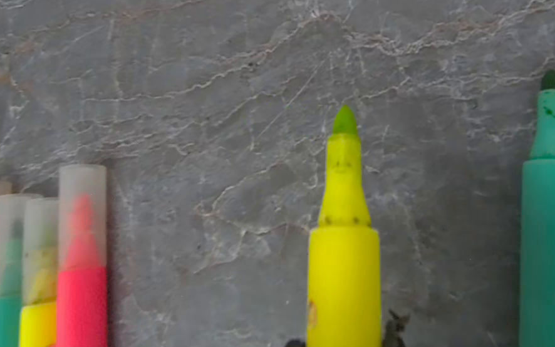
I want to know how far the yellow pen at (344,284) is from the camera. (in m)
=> About 0.084 meters from the camera.
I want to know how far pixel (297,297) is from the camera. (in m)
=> About 0.143 meters from the camera.
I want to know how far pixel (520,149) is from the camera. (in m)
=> About 0.119 meters from the camera.
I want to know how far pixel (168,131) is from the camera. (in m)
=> About 0.173 meters from the camera.
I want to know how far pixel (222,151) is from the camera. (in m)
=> About 0.162 meters from the camera.
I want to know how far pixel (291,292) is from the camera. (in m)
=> About 0.144 meters from the camera.
